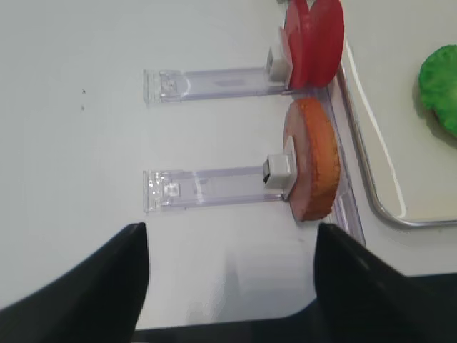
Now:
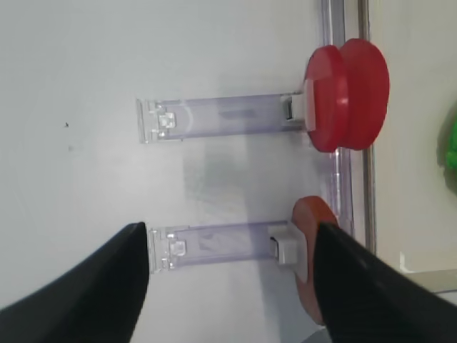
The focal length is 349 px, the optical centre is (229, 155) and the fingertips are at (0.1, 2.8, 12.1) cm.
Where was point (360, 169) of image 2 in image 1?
[345, 121]
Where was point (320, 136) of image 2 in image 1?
[296, 74]
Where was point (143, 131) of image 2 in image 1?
[147, 93]
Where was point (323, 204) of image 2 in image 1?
[310, 101]
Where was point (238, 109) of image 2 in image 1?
[230, 79]
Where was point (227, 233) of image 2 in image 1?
[221, 178]
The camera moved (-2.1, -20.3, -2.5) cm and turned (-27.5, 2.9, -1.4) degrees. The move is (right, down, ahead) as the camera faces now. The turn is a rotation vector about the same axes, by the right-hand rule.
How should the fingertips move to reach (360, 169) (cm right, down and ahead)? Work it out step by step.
Match in image 1: (345, 121)
Lens distortion: small
Corrected for the turn = (345, 121) rotated by (27.5, -2.9, 1.4) degrees = (348, -66)
Disparity in y = -66 - 169 = -235 px
Pixels from centre = -66 - 155 = -221 px
Depth = (focal length * move down - pixels from centre * move ahead) / disparity = (349 * (-20.3) - (-221) * (-2.5)) / (-235) = (-7084.7 - 552.5) / (-235) = -7637.2 / (-235) = 32.5 cm
Right of the camera = (x - centre x) * depth / focal length = (360 - 229) * 32.5 / 349 = 12.2 cm
Down from the camera = (y - centre y) * depth / focal length = (169 - 155) * 32.5 / 349 = 1.3 cm
Offset = (right, down, depth) - fingertips = (12.2, 1.3, 32.5) - (0.1, 2.8, 12.1) = (12.1, -1.5, 20.4) cm
Would the fingertips close on that exact spot? no
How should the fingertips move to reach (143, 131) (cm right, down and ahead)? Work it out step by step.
Match in image 1: (147, 93)
Lens distortion: small
Corrected for the turn = (147, 93) rotated by (27.5, -2.9, 1.4) degrees = (109, -120)
Disparity in y = -120 - 131 = -251 px
Pixels from centre = -120 - 155 = -275 px
Depth = (focal length * move down - pixels from centre * move ahead) / disparity = (349 * (-20.3) - (-275) * (-2.5)) / (-251) = (-7084.7 - 687.5) / (-251) = -7772.2 / (-251) = 31.0 cm
Right of the camera = (x - centre x) * depth / focal length = (143 - 229) * 31.0 / 349 = -7.6 cm
Down from the camera = (y - centre y) * depth / focal length = (131 - 155) * 31.0 / 349 = -2.1 cm
Offset = (right, down, depth) - fingertips = (-7.6, -2.1, 31.0) - (0.1, 2.8, 12.1) = (-7.7, -4.9, 18.9) cm
Would the fingertips close on that exact spot? no
